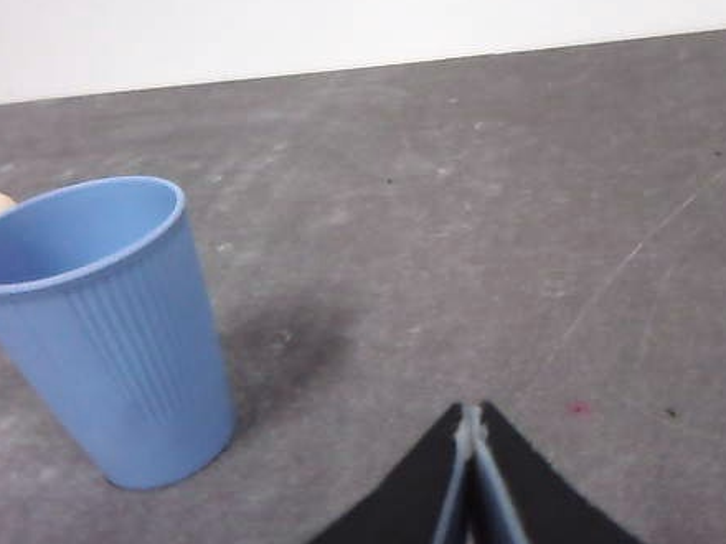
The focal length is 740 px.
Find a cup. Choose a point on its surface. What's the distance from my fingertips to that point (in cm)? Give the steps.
Where the fingertips would meet: at (471, 421), depth: about 13.4 cm
Cup: at (83, 279), depth: about 23.5 cm
Forward = object depth - fingertip depth = 23.5 - 13.4 = 10.1 cm
Right of the fingertips: about -12.2 cm
Down from the fingertips: about -2.5 cm
Total distance = sqrt(forward^2 + right^2 + down^2) = sqrt(10.1^2 + (-12.2)^2 + (-2.5)^2) = 16.0 cm
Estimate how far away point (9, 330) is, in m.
0.247
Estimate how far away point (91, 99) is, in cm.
80.8
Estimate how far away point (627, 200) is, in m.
0.453
